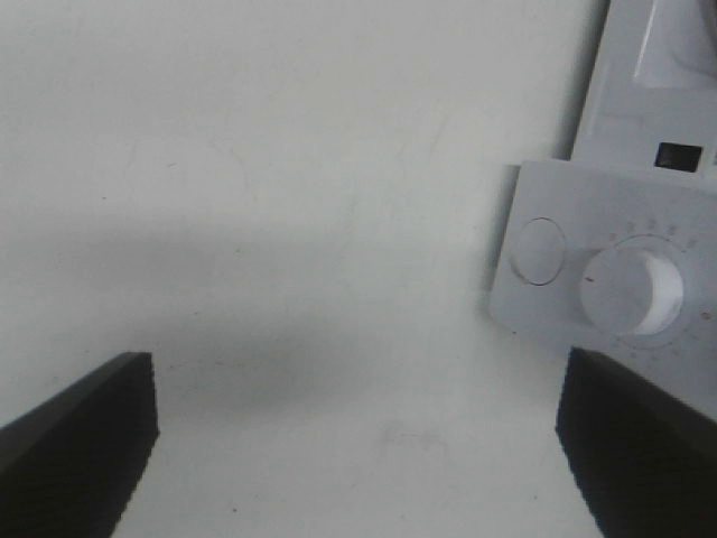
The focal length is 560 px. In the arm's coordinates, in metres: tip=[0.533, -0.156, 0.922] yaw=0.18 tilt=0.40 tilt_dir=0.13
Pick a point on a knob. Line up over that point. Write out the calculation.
Knob: at (634, 293)
Where the gripper would land: (212, 191)
Offset right in the picture ≈ 0.144 m
Offset up in the picture ≈ -0.026 m
Picture right, in the arm's axes = (cos(yaw), sin(yaw)) = (cos(0.18), sin(0.18)) = (0.984, 0.179)
Picture up, in the arm's axes = (-sin(yaw), cos(yaw)) = (-0.179, 0.984)
Move = offset right × picture right + offset up × picture up = 0.144 × (0.984, 0.179) + (-0.026) × (-0.179, 0.984) = (0.146, 0.000) m
Target = tip + move = (0.533, -0.156) + (0.146, 0.000) = (0.679, -0.156) m
Length of the move = √(0.146² + 0.000²) = 0.146 m
Lined up before the move (within 0.02 m)? 0.146 ≥ 0.02, so no
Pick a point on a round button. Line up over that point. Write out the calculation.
Round button: at (539, 249)
Where the gripper would land: (212, 191)
Offset right in the picture ≈ 0.159 m
Offset up in the picture ≈ -0.036 m
Picture right, in the arm's axes = (cos(yaw), sin(yaw)) = (cos(0.18), sin(0.18)) = (0.984, 0.179)
Picture up, in the arm's axes = (-sin(yaw), cos(yaw)) = (-0.179, 0.984)
Move = offset right × picture right + offset up × picture up = 0.159 × (0.984, 0.179) + (-0.036) × (-0.179, 0.984) = (0.163, -0.007) m
Target = tip + move = (0.533, -0.156) + (0.163, -0.007) = (0.696, -0.163) m
Length of the move = √(0.163² + (-0.007)²) = 0.163 m
Lined up before the move (within 0.02 m)? 0.163 ≥ 0.02, so no
